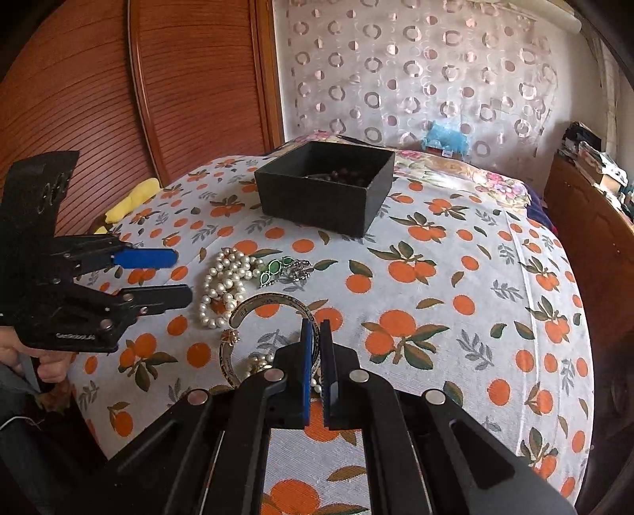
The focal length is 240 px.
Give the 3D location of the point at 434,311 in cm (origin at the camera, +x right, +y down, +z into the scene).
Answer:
(9.4, 3.5, 17.4)

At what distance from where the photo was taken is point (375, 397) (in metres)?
0.07

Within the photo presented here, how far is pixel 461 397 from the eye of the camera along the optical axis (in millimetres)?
123

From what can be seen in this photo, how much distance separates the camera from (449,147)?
1503 mm

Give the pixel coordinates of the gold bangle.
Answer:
[274, 317]

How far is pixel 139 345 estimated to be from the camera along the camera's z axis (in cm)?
16.3

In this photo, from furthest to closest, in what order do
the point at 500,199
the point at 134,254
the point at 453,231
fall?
the point at 500,199, the point at 453,231, the point at 134,254

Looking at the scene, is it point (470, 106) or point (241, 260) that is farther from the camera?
point (470, 106)

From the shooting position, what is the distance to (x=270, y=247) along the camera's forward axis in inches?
9.52

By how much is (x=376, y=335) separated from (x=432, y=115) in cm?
203.9

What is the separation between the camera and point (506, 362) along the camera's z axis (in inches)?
5.22

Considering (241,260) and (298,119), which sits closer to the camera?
(241,260)

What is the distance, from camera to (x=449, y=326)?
0.538 ft

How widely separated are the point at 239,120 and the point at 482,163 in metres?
1.79

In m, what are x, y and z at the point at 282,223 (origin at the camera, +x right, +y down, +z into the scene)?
(-0.037, -0.050, 0.271)

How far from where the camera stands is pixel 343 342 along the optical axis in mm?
164

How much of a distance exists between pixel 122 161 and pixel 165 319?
0.84m

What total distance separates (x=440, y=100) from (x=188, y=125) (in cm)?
176.5
